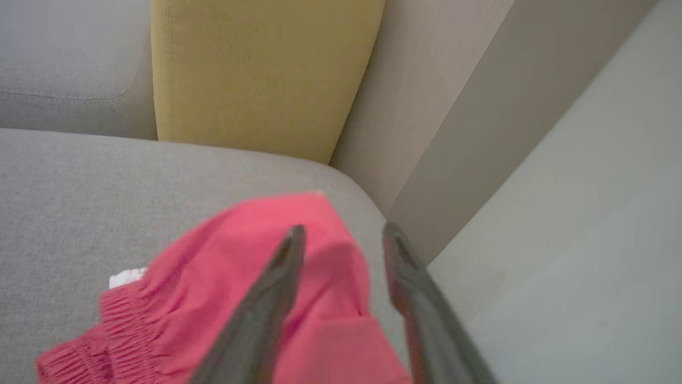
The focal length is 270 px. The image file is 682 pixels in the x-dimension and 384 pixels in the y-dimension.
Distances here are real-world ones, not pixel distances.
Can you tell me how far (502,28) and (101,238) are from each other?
0.418m

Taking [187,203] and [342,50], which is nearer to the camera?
[187,203]

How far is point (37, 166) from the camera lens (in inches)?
8.98

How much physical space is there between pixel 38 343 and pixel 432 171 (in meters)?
0.425

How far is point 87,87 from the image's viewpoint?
1.334 ft

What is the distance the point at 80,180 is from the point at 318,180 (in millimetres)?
254

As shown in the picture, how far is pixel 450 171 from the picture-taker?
0.421m

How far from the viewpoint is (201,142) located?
0.430 metres

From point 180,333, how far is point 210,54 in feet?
1.127

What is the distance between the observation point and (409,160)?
1.304 ft

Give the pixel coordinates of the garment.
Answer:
(207, 277)

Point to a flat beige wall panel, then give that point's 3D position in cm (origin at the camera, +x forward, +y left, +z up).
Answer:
[445,100], at (34.9, -13.0, 11.4)

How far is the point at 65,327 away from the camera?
0.484ft

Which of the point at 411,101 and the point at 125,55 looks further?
the point at 125,55

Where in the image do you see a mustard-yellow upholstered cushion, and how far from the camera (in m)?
(261, 66), 0.390 m

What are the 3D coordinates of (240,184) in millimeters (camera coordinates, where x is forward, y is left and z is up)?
(310, 114, 8)

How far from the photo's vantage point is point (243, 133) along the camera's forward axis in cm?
44.3

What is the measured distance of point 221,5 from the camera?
0.333m

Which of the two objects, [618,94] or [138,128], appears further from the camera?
[138,128]

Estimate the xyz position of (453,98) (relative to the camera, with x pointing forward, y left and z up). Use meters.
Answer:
(0.340, -0.136, 0.113)
